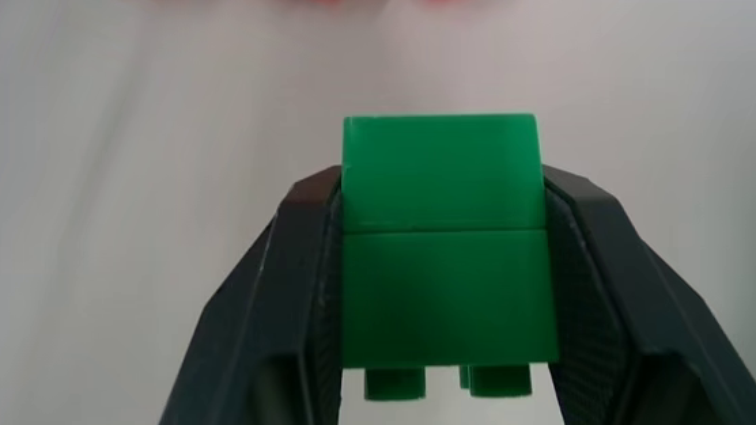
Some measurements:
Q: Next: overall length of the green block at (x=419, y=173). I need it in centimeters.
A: I'd say 3.1 cm.
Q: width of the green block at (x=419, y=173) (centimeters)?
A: Looks like 1.8 cm.
